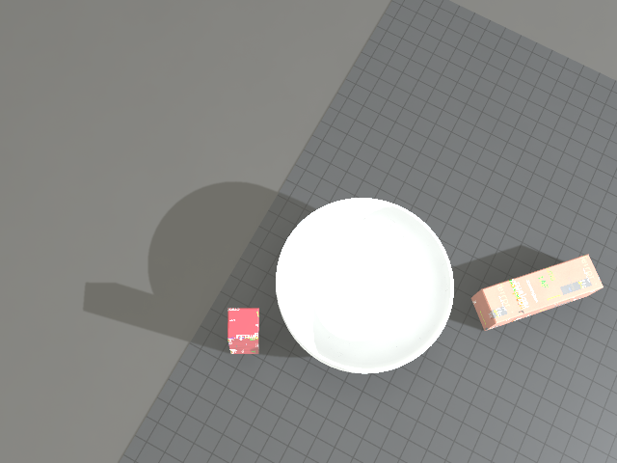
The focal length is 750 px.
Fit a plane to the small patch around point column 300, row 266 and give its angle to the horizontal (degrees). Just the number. 52
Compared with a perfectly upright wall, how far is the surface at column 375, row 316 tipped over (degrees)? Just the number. 90
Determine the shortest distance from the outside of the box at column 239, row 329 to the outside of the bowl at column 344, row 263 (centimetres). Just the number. 1.5
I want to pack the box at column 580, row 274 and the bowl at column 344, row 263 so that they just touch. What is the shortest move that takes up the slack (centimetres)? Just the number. 3.2
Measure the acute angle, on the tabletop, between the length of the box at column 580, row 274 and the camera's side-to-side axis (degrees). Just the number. 19
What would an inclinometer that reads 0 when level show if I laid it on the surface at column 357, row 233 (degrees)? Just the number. 51
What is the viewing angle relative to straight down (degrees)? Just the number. 19
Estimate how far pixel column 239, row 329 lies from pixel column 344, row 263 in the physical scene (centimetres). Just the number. 12.0
